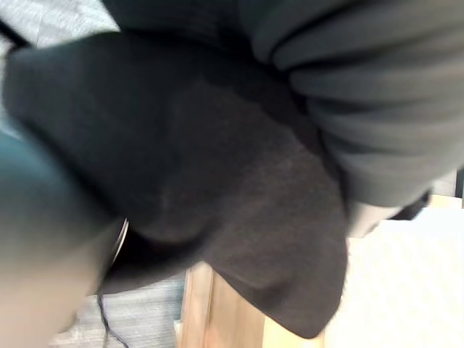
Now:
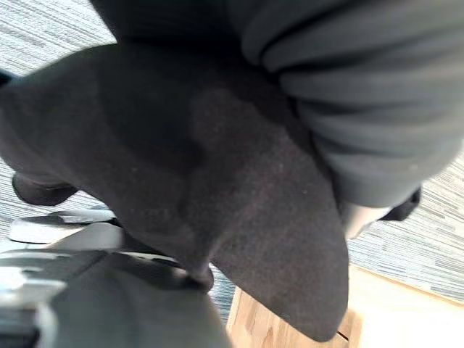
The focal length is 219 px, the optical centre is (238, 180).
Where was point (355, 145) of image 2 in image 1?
on the gripper
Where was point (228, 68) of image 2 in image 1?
moved
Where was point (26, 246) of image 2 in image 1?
out of view
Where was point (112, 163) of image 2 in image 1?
moved
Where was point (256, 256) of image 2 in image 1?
moved
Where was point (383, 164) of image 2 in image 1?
moved
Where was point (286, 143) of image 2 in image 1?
moved
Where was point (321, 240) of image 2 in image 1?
moved
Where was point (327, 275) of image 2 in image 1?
moved
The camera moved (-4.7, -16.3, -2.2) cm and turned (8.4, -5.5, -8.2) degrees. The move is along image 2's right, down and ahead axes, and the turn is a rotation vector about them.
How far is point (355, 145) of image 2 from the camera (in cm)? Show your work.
Same point in image 1: it moves with the camera, so can't triangulate
Depth: about 6.4 cm
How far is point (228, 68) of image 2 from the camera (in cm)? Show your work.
Same point in image 1: it moved, so can't triangulate
Depth: about 7.4 cm
